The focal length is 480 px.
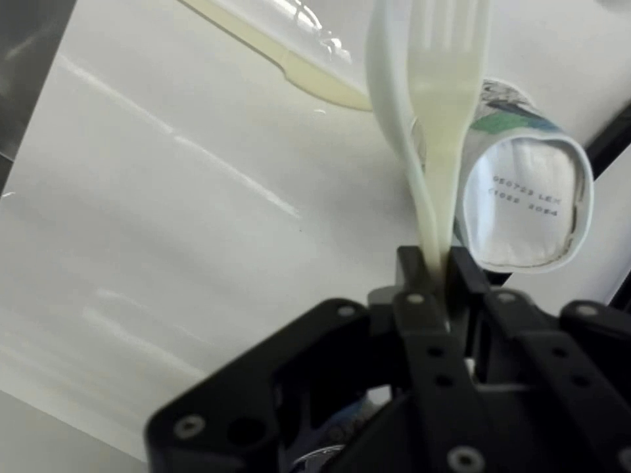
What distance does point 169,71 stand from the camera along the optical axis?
0.31m

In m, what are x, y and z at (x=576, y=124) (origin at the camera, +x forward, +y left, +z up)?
(0.292, -0.163, 0.070)

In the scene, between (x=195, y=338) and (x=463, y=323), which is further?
(x=195, y=338)

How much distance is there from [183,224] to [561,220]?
0.25 m

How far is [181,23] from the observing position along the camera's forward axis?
0.966 feet

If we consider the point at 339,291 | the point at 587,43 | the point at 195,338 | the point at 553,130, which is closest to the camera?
the point at 553,130

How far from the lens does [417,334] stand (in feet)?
0.34

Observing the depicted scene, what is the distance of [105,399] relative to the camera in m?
0.41

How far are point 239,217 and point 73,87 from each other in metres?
0.13

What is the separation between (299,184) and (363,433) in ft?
0.82

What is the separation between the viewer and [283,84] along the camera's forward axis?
301 mm

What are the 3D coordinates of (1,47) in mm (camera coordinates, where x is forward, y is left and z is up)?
(314, 195, 118)

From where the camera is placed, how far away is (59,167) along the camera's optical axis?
0.34 metres

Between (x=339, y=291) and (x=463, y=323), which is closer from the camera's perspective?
(x=463, y=323)

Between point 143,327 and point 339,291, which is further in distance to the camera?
point 143,327

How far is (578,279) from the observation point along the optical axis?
1.081 ft

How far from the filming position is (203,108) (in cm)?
31.2

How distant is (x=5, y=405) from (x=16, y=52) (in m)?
0.29

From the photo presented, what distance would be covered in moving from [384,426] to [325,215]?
0.25 metres

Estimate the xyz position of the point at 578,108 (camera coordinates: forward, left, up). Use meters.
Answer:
(0.288, -0.162, 0.079)

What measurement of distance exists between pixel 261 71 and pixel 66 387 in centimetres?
30.8

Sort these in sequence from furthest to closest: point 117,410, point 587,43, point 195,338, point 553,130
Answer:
point 117,410 > point 195,338 > point 587,43 > point 553,130

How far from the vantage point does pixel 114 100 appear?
0.32 meters
